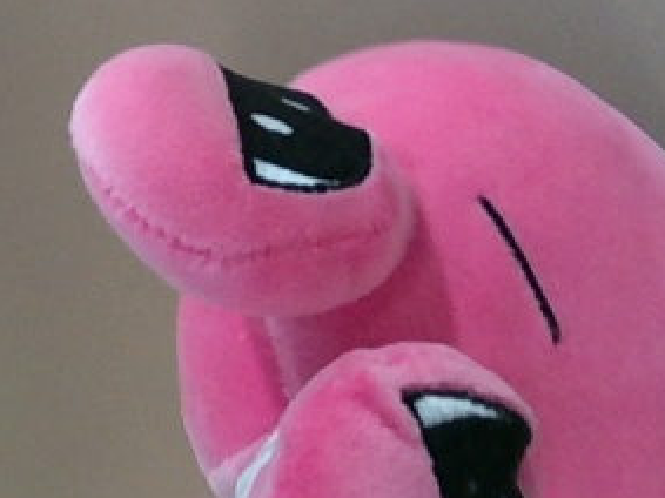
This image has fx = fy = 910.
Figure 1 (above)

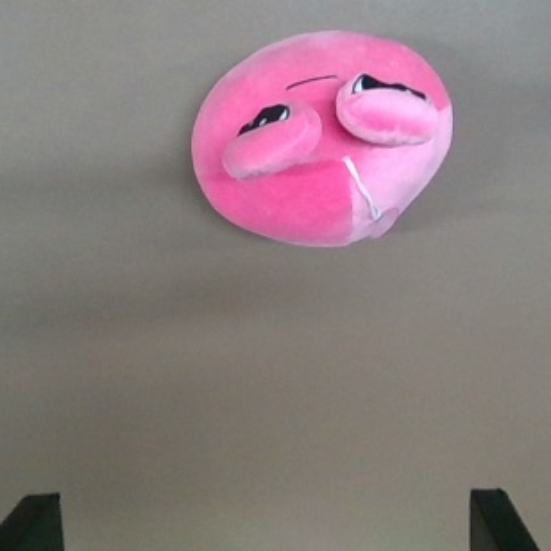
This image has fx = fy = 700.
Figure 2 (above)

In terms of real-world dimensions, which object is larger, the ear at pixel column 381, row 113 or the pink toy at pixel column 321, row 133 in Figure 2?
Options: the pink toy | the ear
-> the pink toy
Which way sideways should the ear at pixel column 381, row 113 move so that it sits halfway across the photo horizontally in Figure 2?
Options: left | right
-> left
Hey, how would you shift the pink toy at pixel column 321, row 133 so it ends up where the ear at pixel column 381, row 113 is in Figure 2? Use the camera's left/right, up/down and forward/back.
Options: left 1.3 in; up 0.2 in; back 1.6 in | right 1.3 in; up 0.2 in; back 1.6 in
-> right 1.3 in; up 0.2 in; back 1.6 in
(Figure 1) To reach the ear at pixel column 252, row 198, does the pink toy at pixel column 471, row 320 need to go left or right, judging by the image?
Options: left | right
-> left
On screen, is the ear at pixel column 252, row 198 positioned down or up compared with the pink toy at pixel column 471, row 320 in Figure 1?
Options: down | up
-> up
